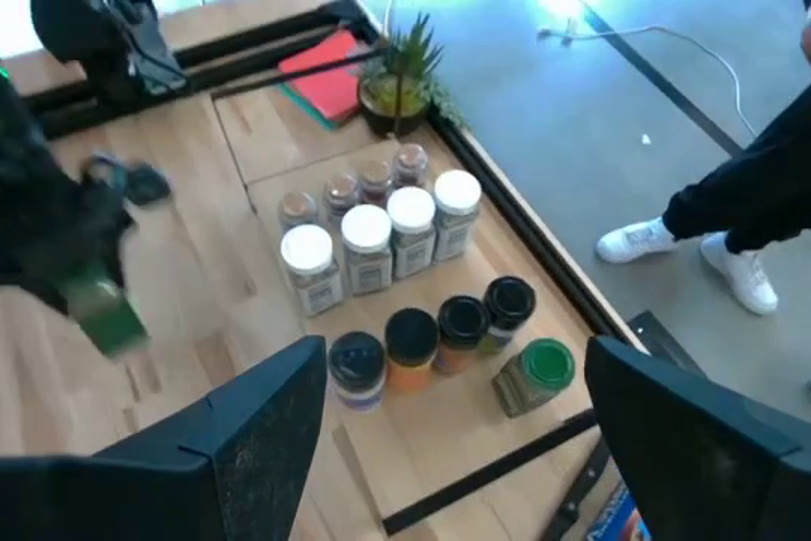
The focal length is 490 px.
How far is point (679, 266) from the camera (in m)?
1.58
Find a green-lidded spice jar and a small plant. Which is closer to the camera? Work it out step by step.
Green-lidded spice jar: at (535, 374), depth ≈ 39.1 cm
Small plant: at (395, 74), depth ≈ 63.2 cm
Compare the depths: 39.1 < 63.2
Closer to the camera: green-lidded spice jar
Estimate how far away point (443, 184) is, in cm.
46.7
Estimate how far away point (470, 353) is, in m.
0.43
